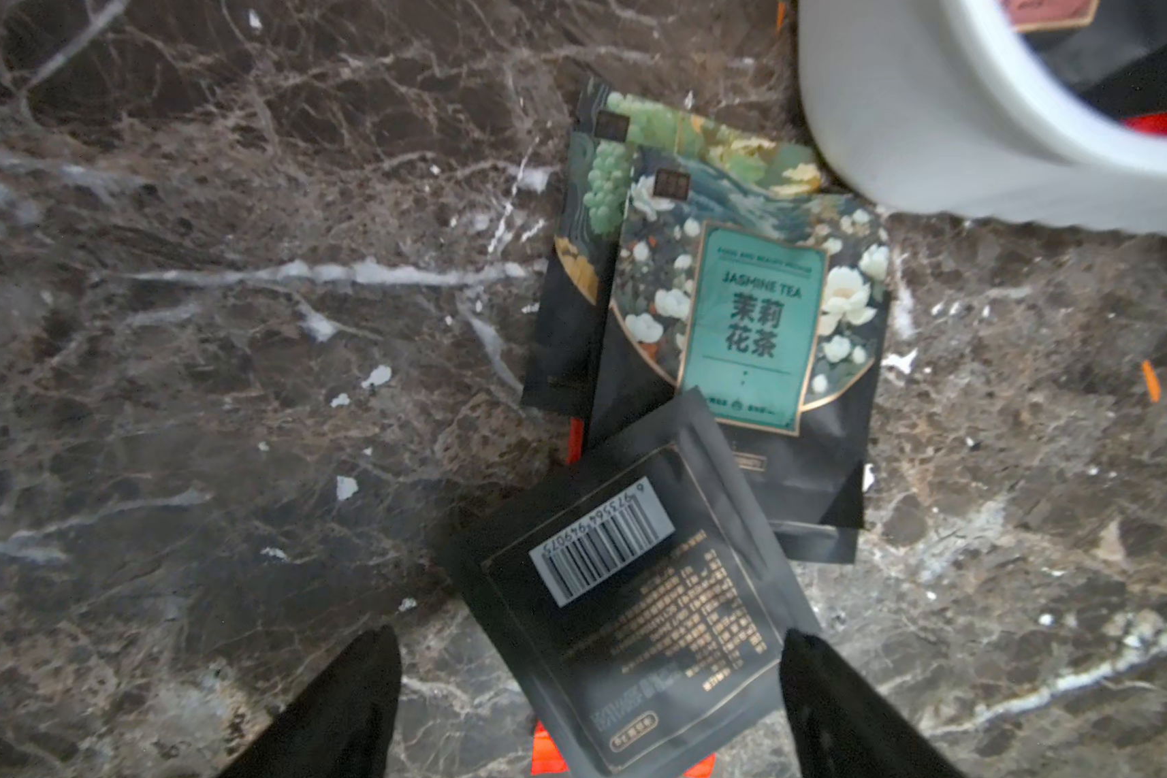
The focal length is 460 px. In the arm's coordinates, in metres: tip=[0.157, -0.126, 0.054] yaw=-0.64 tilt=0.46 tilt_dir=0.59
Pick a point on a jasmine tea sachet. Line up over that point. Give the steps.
Jasmine tea sachet: pixel (750, 318)
Spot straight below the gripper: (586, 600)
Gap right in the image ≈ 0.046 m
Gap up in the image ≈ 0.069 m
Image right, in the arm's axes = (cos(yaw), sin(yaw)) = (cos(-0.64), sin(-0.64)) = (0.802, -0.597)
Image up, in the arm's axes = (-sin(yaw), cos(yaw)) = (0.597, 0.802)
Move = gap right × image right + gap up × image up = 0.046 × (0.802, -0.597) + 0.069 × (0.597, 0.802) = (0.078, 0.028) m
Goal = tip + move = (0.157, -0.126) + (0.078, 0.028) = (0.235, -0.098) m
Length of the move = √(0.078² + 0.028²) = 0.083 m
Lined up already (within 0.02 m)? 0.083 ≥ 0.02, so no
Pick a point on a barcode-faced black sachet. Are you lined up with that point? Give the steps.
Barcode-faced black sachet: pixel (638, 601)
Spot straight below the gripper: (586, 600)
Gap right in the image ≈ 0.014 m
Gap up in the image ≈ -0.002 m
Image right, in the arm's axes = (cos(yaw), sin(yaw)) = (cos(-0.64), sin(-0.64)) = (0.802, -0.597)
Image up, in the arm's axes = (-sin(yaw), cos(yaw)) = (0.597, 0.802)
Move = gap right × image right + gap up × image up = 0.014 × (0.802, -0.597) + (-0.002) × (0.597, 0.802) = (0.010, -0.010) m
Goal = tip + move = (0.157, -0.126) + (0.010, -0.010) = (0.167, -0.136) m
Length of the move = √(0.010² + (-0.010)²) = 0.014 m
Lined up (within 0.02 m)? 0.014 < 0.02, so yes
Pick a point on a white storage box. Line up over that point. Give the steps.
White storage box: pixel (914, 142)
Spot straight below the gripper: (586, 600)
Gap right in the image ≈ 0.078 m
Gap up in the image ≈ 0.106 m
Image right, in the arm's axes = (cos(yaw), sin(yaw)) = (cos(-0.64), sin(-0.64)) = (0.802, -0.597)
Image up, in the arm's axes = (-sin(yaw), cos(yaw)) = (0.597, 0.802)
Move = gap right × image right + gap up × image up = 0.078 × (0.802, -0.597) + 0.106 × (0.597, 0.802) = (0.126, 0.038) m
Goal = tip + move = (0.157, -0.126) + (0.126, 0.038) = (0.283, -0.088) m
Length of the move = √(0.126² + 0.038²) = 0.132 m
Lined up already (within 0.02 m)? 0.132 ≥ 0.02, so no
